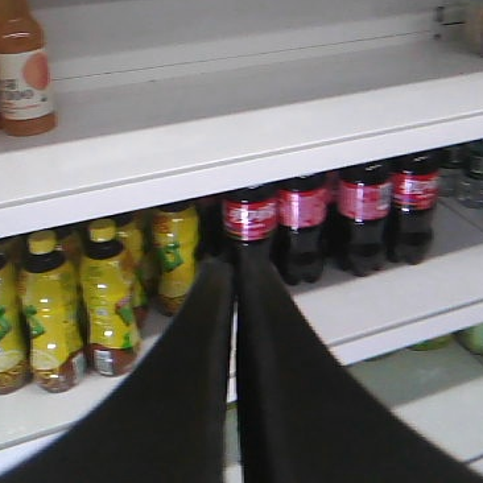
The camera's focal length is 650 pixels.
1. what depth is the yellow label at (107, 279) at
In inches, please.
approximately 30.7 in
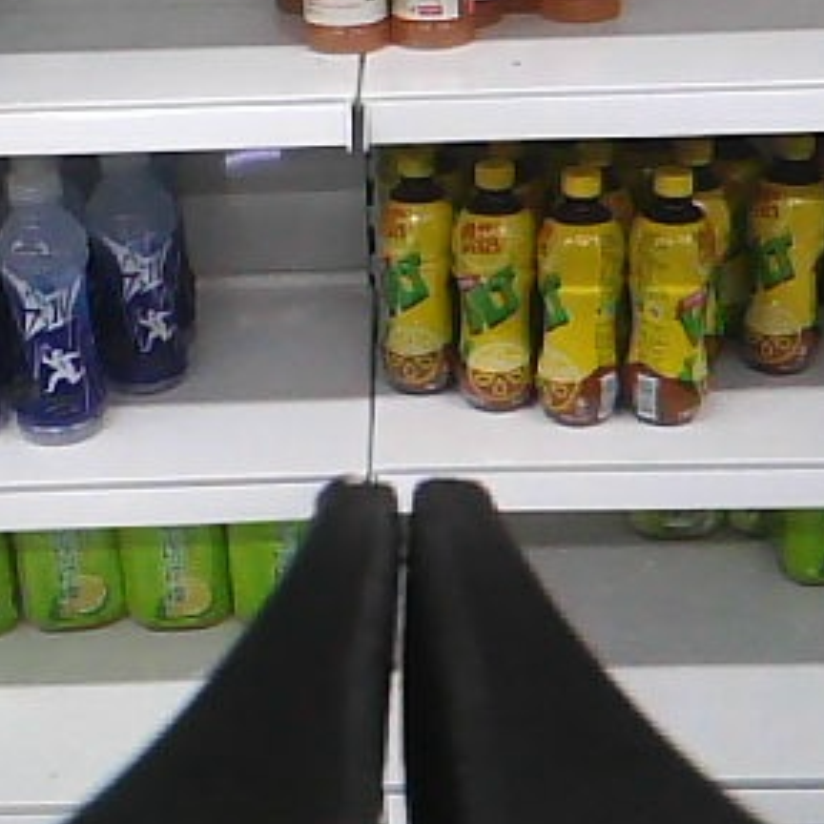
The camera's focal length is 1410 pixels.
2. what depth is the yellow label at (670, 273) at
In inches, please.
approximately 42.1 in
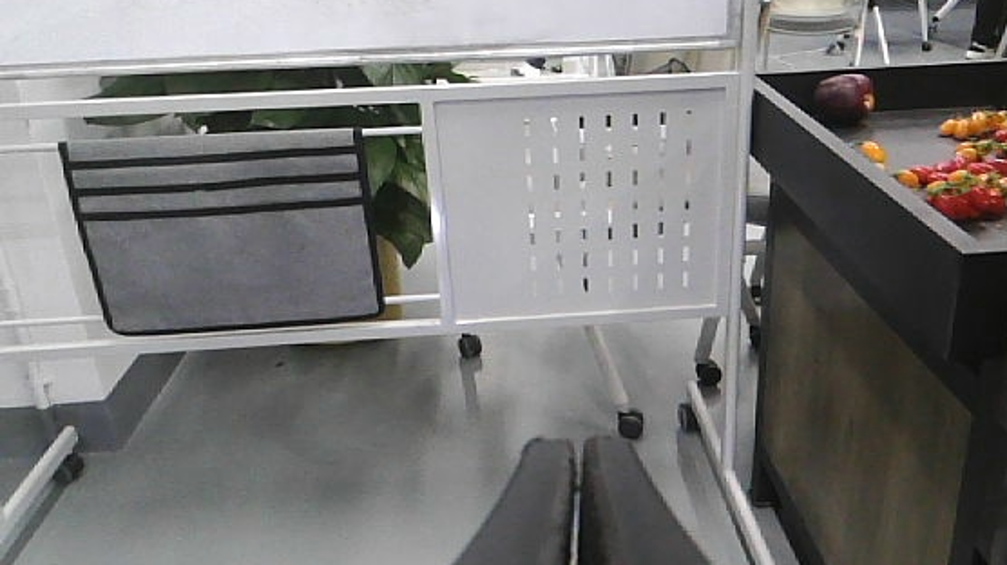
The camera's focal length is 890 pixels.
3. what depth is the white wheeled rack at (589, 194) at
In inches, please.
approximately 53.1 in
